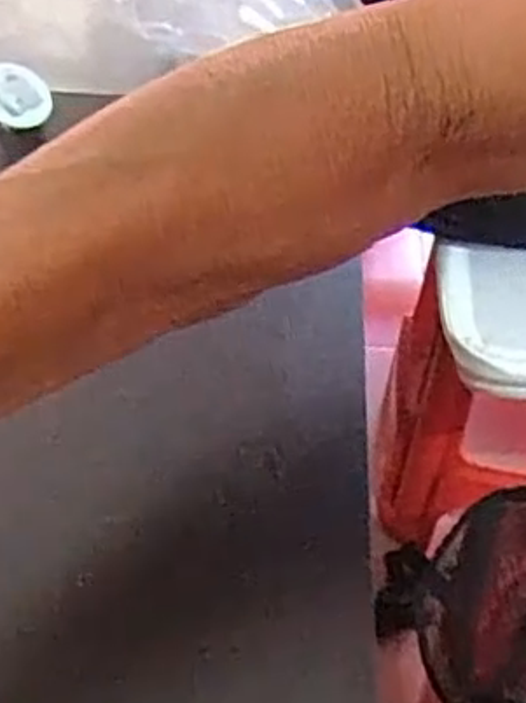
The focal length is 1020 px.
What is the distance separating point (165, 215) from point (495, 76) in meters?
0.09

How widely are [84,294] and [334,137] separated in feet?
0.25

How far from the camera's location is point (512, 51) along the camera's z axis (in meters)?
0.26

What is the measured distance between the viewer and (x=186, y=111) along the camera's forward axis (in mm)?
251

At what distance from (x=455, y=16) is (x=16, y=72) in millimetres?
258

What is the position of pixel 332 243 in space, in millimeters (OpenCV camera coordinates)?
(19, -30, 280)

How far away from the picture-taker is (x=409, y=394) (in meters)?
1.21

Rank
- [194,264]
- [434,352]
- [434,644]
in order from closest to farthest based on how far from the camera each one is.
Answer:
[194,264] < [434,644] < [434,352]

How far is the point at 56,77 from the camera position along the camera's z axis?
496 mm

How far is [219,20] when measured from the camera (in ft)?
1.50

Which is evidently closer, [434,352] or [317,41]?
[317,41]

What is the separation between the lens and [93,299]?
239mm

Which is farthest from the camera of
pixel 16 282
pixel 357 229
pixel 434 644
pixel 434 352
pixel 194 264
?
pixel 434 352

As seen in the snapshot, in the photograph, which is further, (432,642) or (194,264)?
(432,642)

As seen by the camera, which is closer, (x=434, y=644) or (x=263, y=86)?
(x=263, y=86)

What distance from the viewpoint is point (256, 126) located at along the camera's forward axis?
254 mm

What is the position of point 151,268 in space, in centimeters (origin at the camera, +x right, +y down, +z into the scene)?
(-2.7, -2.0, 24.7)

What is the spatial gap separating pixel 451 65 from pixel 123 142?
0.09 m

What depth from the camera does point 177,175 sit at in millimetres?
244

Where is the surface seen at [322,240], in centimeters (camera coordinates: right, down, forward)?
(1.6, -3.0, 27.5)

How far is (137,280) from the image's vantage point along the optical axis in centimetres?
24.7

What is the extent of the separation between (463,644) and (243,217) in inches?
23.58

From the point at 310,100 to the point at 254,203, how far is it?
32 millimetres
